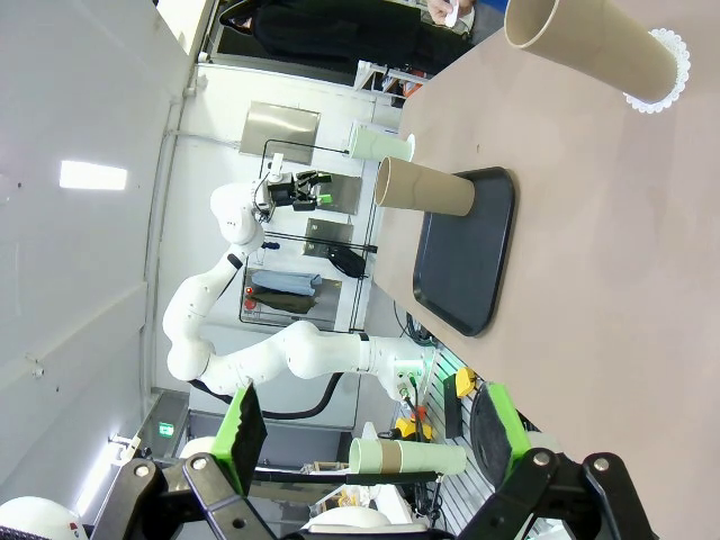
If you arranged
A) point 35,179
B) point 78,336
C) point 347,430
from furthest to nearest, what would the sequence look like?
point 347,430
point 78,336
point 35,179

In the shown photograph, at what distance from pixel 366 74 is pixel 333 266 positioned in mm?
2088

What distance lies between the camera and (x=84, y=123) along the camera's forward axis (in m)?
2.26

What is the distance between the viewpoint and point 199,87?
3965 millimetres

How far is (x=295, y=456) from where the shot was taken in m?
4.79

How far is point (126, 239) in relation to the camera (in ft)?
10.91

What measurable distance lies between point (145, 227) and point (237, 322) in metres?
1.44

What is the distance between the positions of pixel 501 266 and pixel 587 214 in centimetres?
17.5

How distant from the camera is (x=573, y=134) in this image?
1.407ft

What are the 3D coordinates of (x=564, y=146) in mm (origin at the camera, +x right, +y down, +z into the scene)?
(245, -165, 445)

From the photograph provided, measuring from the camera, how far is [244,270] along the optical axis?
4.27 metres

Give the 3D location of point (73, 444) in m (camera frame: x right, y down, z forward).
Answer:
(-2.367, 1.336, 2.521)

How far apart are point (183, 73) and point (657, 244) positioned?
4.77 m

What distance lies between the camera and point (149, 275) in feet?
12.89

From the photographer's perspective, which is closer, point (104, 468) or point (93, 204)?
point (93, 204)

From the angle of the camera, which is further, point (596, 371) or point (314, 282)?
point (314, 282)

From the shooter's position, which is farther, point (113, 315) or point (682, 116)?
point (113, 315)

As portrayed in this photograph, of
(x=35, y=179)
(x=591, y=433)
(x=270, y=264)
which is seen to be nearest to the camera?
(x=591, y=433)

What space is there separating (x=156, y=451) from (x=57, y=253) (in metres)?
2.75

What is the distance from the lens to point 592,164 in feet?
1.29

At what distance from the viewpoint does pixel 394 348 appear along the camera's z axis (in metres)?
1.11

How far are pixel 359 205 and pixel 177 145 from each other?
215.5 centimetres

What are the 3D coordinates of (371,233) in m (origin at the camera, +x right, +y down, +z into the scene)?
(0.071, -0.515, 4.475)
